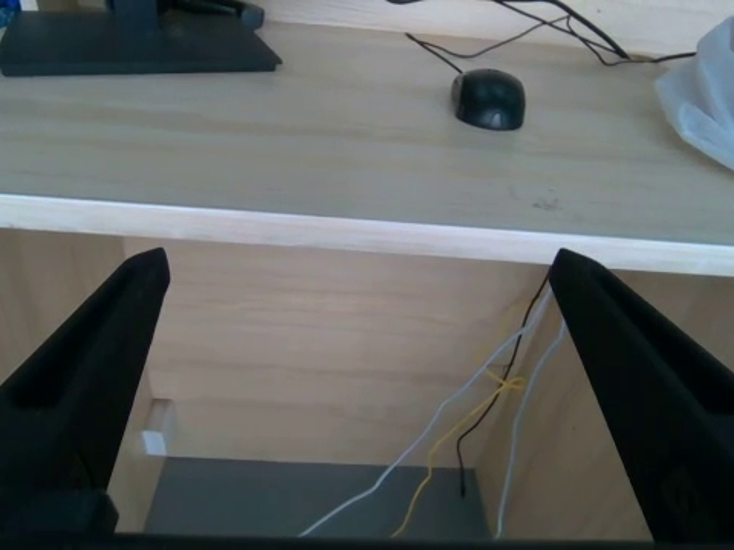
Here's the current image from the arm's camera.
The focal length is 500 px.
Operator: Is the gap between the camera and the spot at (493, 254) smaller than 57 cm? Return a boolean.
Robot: true
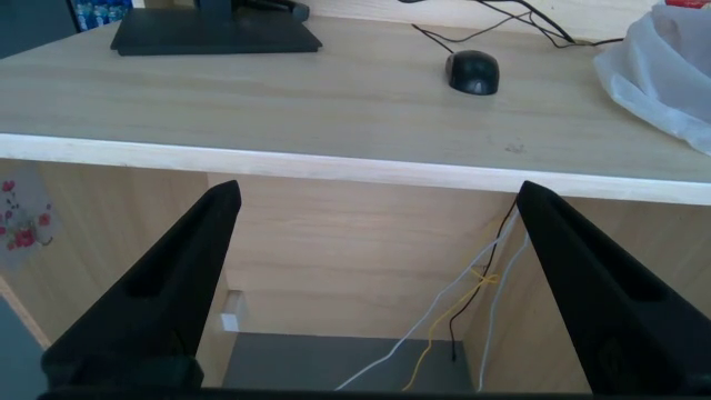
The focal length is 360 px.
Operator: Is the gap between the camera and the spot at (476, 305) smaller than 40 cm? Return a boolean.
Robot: false
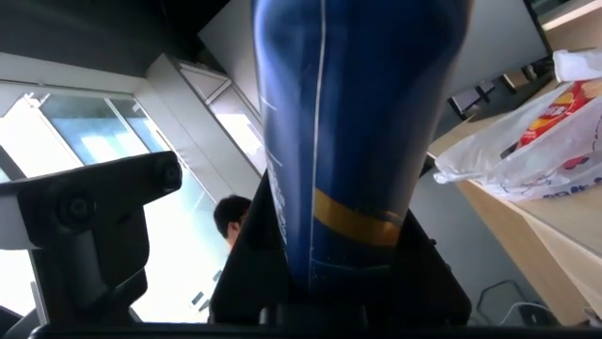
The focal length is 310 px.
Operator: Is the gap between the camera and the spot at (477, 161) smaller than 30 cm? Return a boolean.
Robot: false
